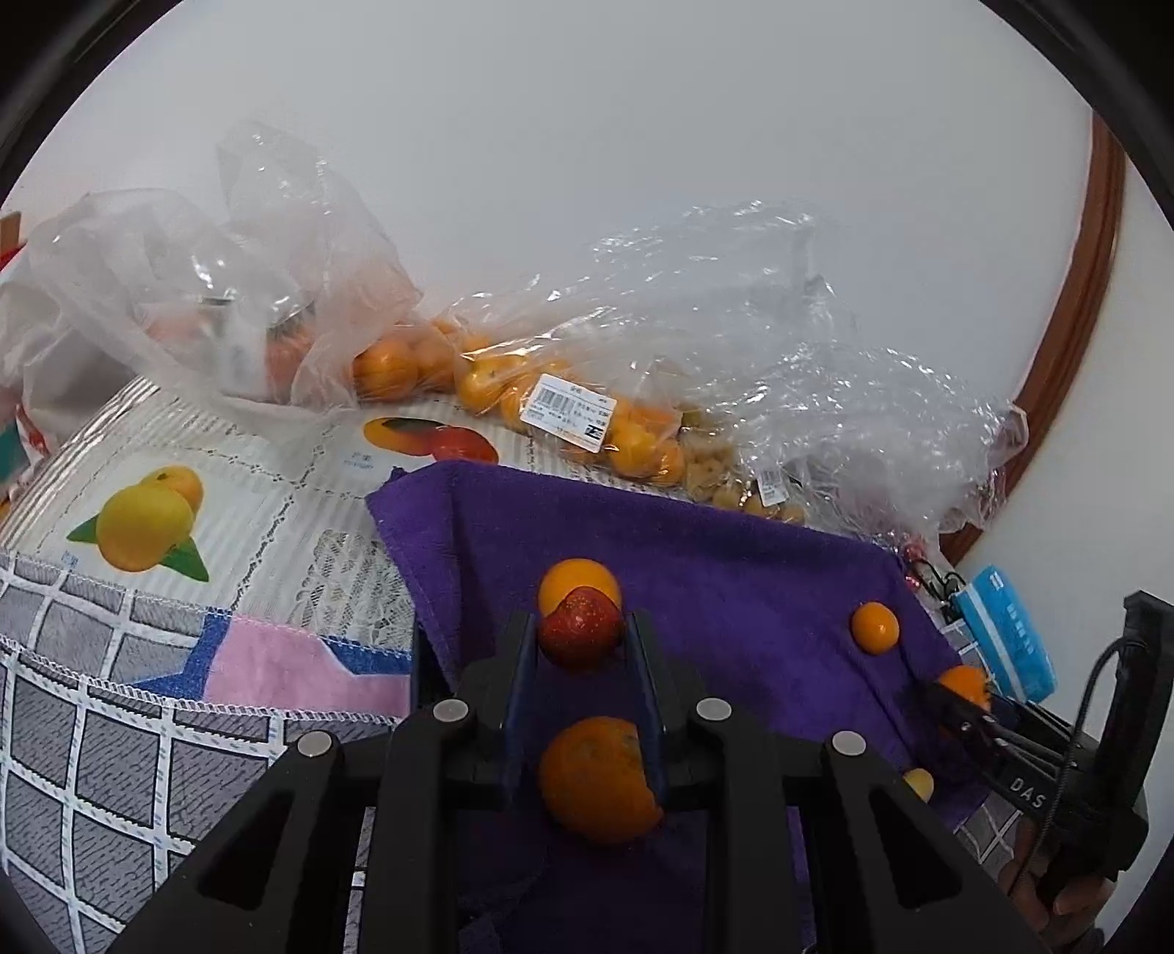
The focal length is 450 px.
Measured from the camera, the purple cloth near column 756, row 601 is 9.7 inches away.
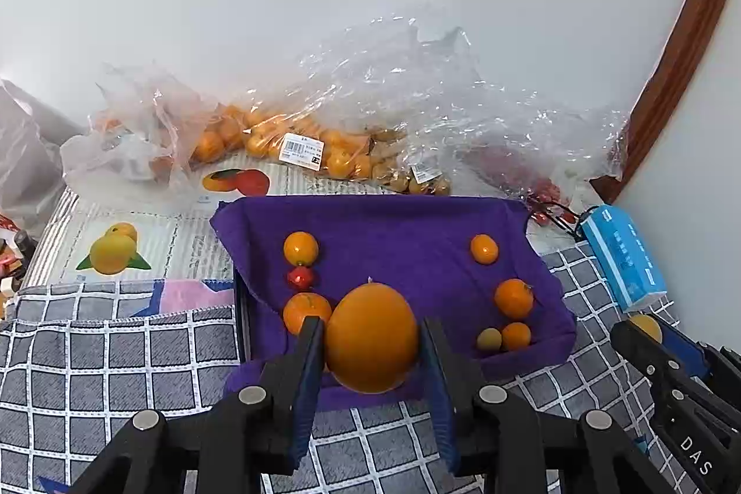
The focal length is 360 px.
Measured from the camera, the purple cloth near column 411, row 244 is 16.0 inches away.
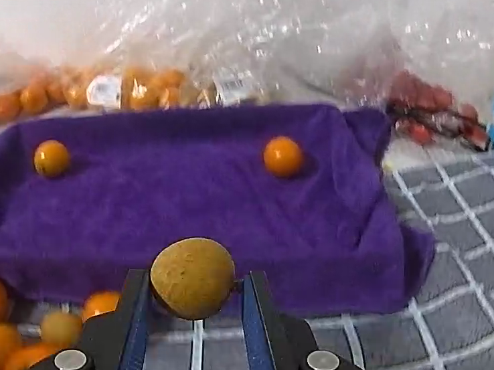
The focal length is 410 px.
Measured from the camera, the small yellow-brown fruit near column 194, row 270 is 4.5 inches away.
